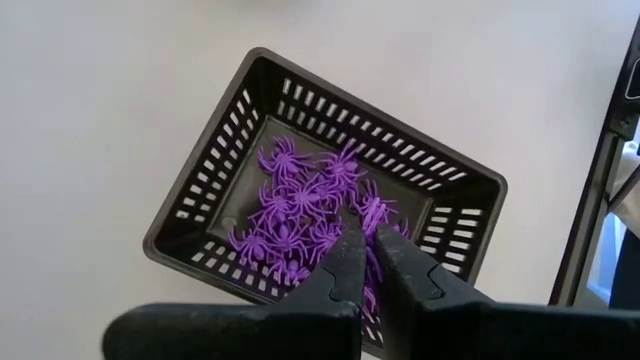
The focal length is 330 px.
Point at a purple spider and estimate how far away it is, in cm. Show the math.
Position in the image: (285, 165)
Endpoints: (271, 174), (294, 151)
Span in the image = sqrt((294 - 271)**2 + (174 - 151)**2) = 33 px
True span ~ 2.2 cm
Distance from the camera = focal length * true span / span in the image = 330 * 2.2 / 33 = 22.0 cm
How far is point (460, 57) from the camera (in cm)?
26.0
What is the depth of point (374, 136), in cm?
19.0
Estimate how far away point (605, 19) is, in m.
0.296
